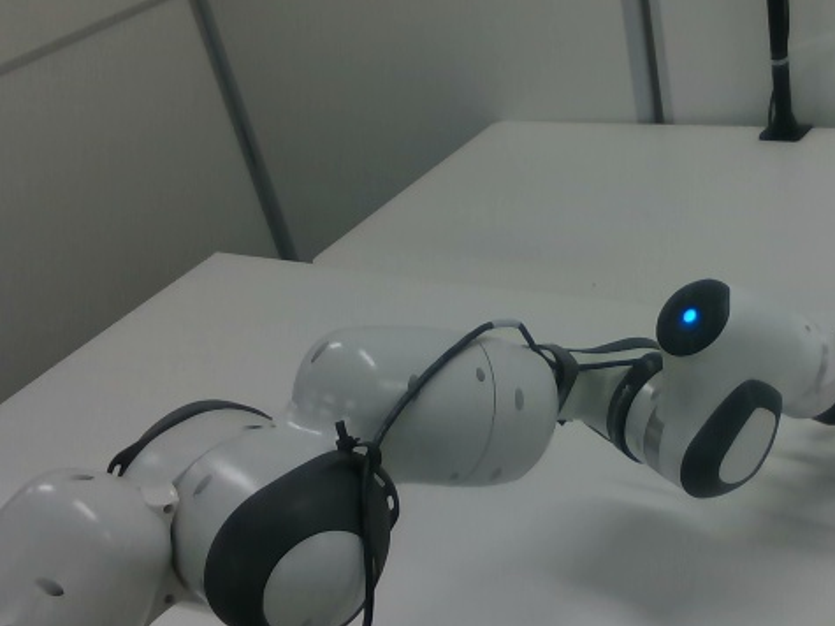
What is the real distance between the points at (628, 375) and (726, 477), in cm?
12.5
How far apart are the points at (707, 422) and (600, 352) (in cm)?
13.4
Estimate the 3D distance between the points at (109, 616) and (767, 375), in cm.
52.0
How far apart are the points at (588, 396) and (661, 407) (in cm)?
7.6
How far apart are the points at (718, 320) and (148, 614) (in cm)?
45.6
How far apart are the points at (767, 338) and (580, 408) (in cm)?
17.4
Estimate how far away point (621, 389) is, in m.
0.92
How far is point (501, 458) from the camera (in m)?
0.72
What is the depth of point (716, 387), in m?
0.85
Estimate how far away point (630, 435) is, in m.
0.91
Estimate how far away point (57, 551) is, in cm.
57.4
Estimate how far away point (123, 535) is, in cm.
59.1
